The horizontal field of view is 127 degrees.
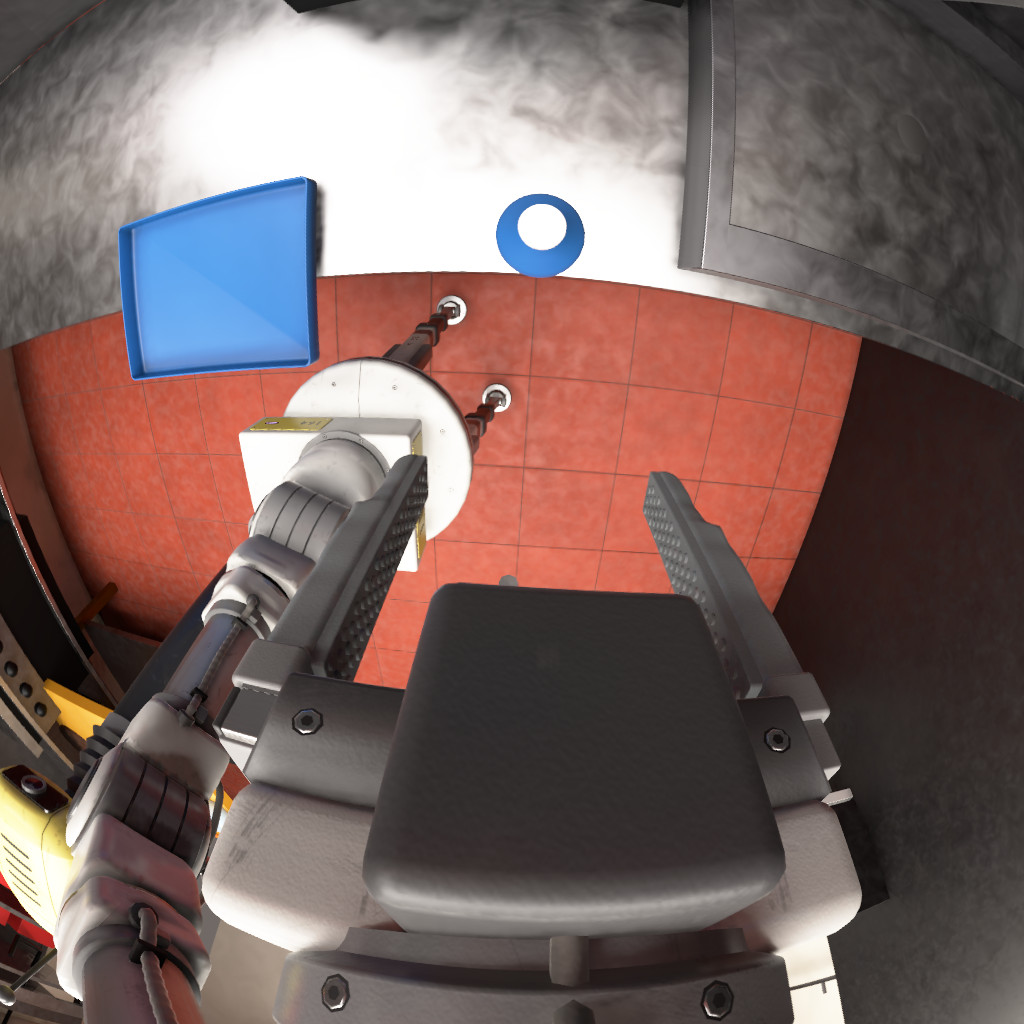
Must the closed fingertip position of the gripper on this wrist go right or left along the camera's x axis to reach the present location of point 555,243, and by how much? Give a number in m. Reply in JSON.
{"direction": "right", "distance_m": 0.025}

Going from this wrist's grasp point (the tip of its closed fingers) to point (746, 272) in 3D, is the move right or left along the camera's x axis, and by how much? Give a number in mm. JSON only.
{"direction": "right", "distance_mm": 254}

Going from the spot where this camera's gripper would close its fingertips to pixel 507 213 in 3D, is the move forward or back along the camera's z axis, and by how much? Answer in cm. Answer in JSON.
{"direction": "forward", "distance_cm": 19.4}

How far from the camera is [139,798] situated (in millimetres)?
166

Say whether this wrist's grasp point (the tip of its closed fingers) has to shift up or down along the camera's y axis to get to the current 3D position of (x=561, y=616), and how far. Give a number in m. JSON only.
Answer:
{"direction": "down", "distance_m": 0.021}

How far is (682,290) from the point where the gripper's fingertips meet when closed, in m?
0.49

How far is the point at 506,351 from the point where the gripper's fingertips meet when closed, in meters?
1.36

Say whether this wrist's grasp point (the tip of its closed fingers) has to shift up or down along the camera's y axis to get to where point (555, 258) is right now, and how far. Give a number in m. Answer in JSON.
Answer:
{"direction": "up", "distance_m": 0.217}

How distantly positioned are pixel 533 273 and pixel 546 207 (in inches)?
3.57

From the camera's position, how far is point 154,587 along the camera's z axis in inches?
80.85

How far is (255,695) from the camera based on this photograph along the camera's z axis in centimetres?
6.6

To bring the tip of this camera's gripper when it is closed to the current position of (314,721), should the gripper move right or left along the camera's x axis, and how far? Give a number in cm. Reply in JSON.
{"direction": "left", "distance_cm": 3.7}

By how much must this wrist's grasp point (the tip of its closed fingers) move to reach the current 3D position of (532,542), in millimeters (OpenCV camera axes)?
(70, 129, 1615)

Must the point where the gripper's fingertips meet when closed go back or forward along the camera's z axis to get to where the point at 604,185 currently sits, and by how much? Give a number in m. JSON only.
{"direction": "forward", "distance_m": 0.293}

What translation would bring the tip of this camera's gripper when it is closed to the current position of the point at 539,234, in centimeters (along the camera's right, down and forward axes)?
(1.2, -20.6, 14.8)

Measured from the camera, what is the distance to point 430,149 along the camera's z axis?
1.455 feet

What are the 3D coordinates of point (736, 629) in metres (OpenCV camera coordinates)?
(0.049, 0.026, 0.091)

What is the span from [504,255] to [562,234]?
0.09 metres

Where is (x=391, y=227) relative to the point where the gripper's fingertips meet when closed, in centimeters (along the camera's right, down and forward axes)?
(-16.2, -35.0, 32.7)

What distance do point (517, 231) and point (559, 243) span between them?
38 millimetres
